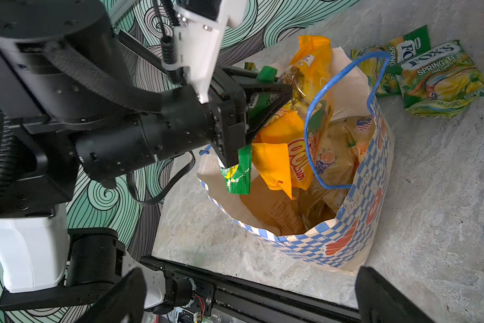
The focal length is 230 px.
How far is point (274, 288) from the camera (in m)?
0.521
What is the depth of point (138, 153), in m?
0.182
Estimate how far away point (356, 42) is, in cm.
60.2
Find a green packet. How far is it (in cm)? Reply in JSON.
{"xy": [441, 79], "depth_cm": 41.0}
